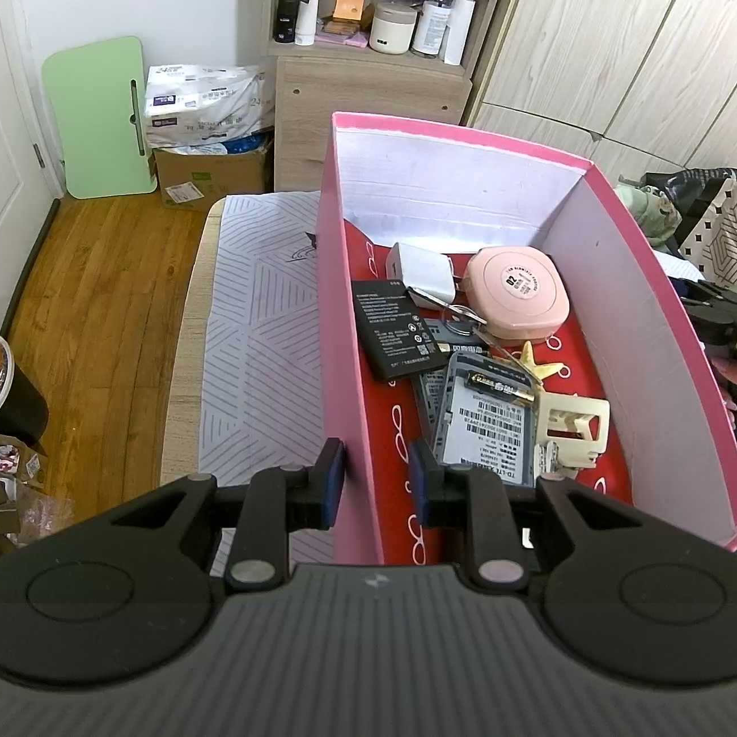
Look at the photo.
If this shot were displayed unmirrored, unlike a selfie preview, is the white charger on the left or right of the yellow star clip?
(A) right
(B) left
(B)
If an object at the centre and the pink box seen at (x=648, y=317) were listed from left to right, would the pink box seen at (x=648, y=317) be listed before or after the centre object?
(A) after
(B) before
(A)
If the goal is to get the pink box seen at (x=648, y=317) farther from the photo's vertical midline, should I tap its left or right side?
(A) left
(B) right
(A)
Measuring each object's horizontal distance from the right edge of the image, which is closer, the black battery seen at (x=394, y=335) or the yellow star clip?
(A) the yellow star clip
(B) the black battery
(A)
